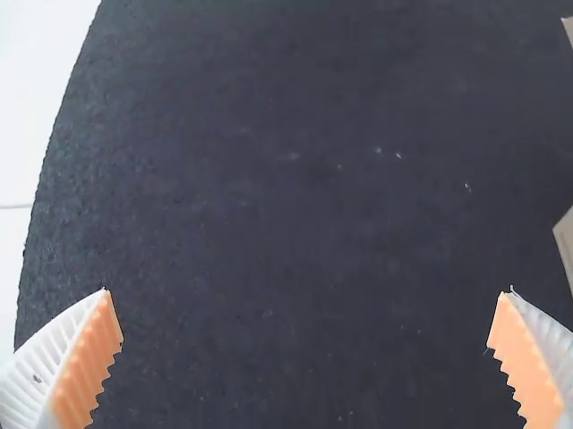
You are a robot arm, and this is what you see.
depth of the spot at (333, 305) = 33.0 centimeters
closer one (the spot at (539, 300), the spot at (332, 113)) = The spot at (539, 300)
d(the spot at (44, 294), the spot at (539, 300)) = 37.5 centimeters
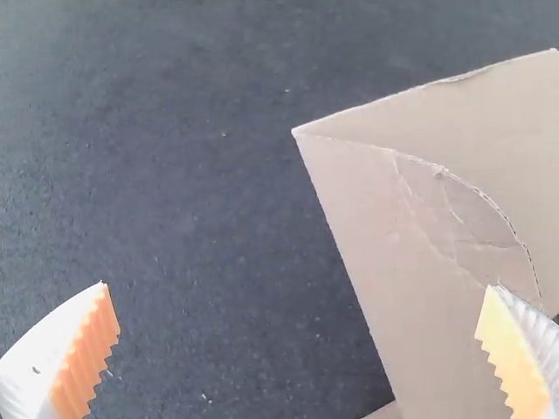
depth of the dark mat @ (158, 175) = 31.4 centimeters
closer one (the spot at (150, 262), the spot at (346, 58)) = The spot at (150, 262)
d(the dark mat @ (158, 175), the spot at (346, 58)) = 17.9 centimeters
